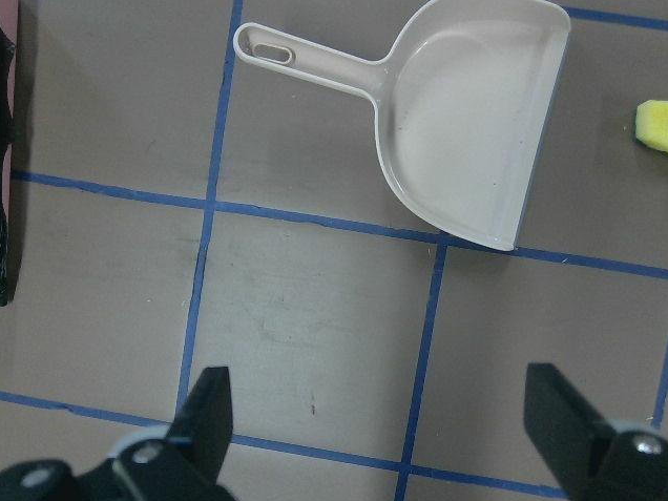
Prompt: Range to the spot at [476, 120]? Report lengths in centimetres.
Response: approx. 48.3 cm

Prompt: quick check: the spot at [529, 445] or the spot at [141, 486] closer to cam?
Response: the spot at [141, 486]

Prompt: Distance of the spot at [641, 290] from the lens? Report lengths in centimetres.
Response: approx. 47.9 cm

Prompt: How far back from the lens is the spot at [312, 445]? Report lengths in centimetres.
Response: approx. 50.5 cm

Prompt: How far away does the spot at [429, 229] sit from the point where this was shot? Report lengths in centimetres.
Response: approx. 49.2 cm

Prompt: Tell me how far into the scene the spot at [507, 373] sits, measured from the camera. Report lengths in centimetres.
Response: approx. 49.0 cm

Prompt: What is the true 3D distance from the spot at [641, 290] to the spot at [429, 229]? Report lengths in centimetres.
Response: approx. 21.7 cm

